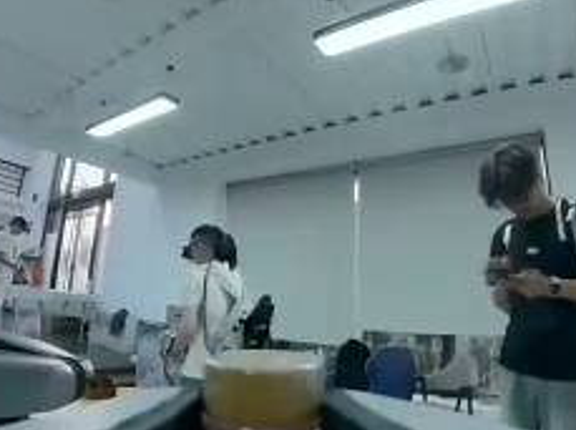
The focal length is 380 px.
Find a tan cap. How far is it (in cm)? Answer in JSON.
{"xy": [255, 391], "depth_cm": 9.9}
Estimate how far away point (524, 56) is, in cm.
250.9
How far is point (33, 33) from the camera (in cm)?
264.6
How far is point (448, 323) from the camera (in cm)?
323.3
